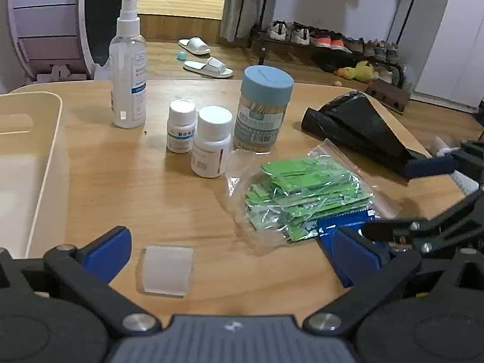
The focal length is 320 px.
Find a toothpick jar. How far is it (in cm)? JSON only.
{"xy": [263, 110], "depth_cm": 29.9}
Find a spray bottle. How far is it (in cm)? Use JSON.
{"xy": [128, 68], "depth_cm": 29.0}
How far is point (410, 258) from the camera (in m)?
0.084
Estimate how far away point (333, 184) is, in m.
0.285
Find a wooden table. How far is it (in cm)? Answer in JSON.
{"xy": [150, 183], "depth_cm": 27.5}
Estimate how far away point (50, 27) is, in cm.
86.9
